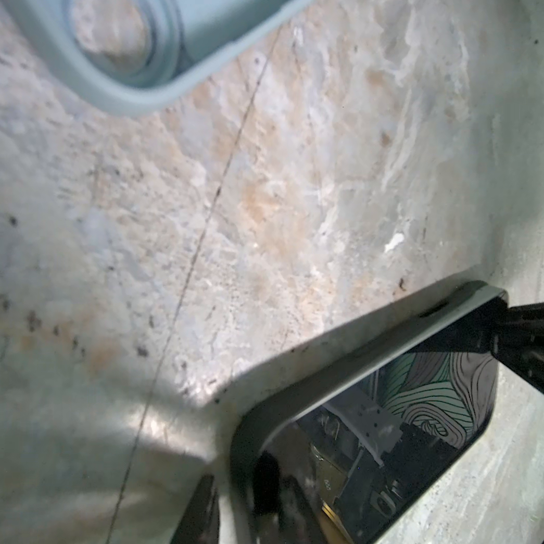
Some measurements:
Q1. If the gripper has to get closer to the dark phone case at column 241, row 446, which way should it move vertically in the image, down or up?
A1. up

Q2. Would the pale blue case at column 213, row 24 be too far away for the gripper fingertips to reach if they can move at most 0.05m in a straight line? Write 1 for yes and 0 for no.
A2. 1

